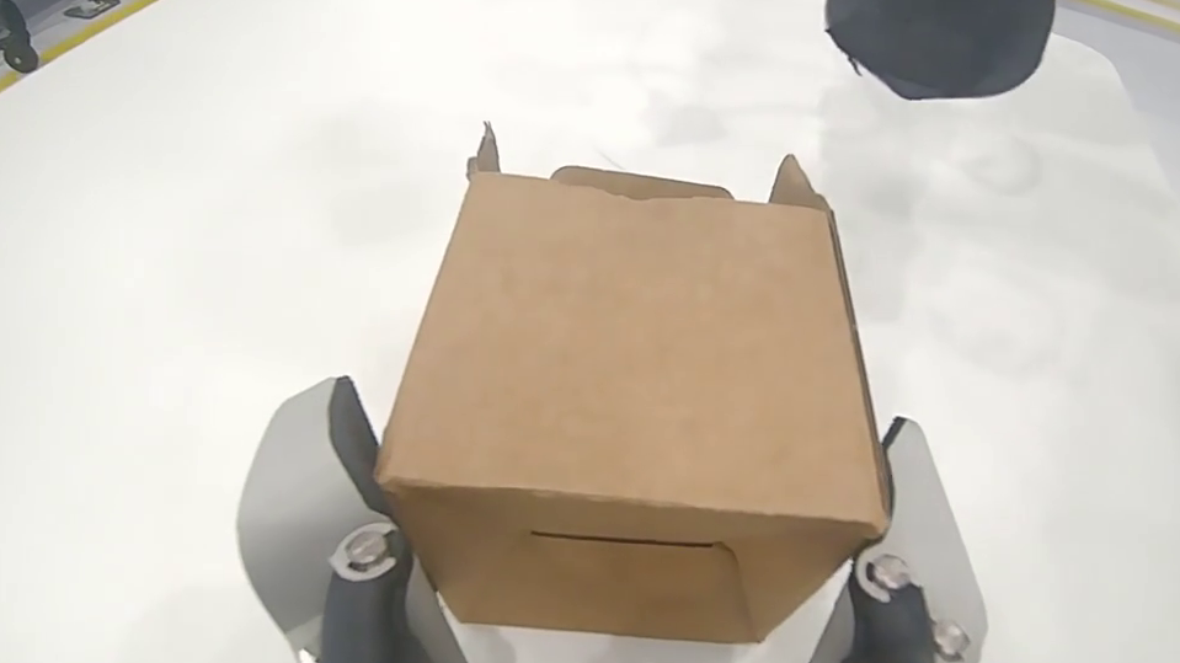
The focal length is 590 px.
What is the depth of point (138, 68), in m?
0.28
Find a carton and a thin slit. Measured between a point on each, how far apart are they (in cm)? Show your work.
Carton: at (639, 396), depth ≈ 10.1 cm
Thin slit: at (626, 540), depth ≈ 10.3 cm
Difference across the image ≈ 2.5 cm
Depth difference = 10.3 - 10.1 = 0.2 cm
Straight-line distance = √(difference across the image² + depth difference²) = √(2.5² + 0.2²) = 2.5 cm
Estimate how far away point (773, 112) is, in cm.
31.8
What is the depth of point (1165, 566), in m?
0.19
